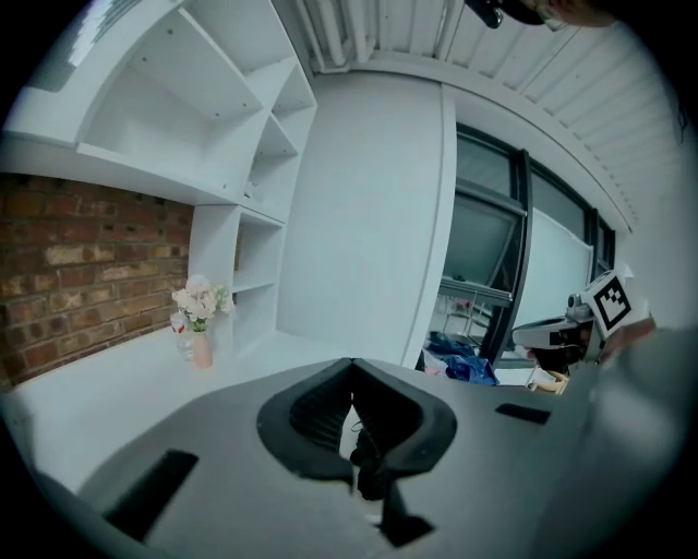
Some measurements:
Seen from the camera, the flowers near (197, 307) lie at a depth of 305 millimeters.
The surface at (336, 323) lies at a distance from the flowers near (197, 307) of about 788 millimeters.
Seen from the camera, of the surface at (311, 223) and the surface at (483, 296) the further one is the surface at (483, 296).
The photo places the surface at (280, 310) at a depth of 1053 millimeters.
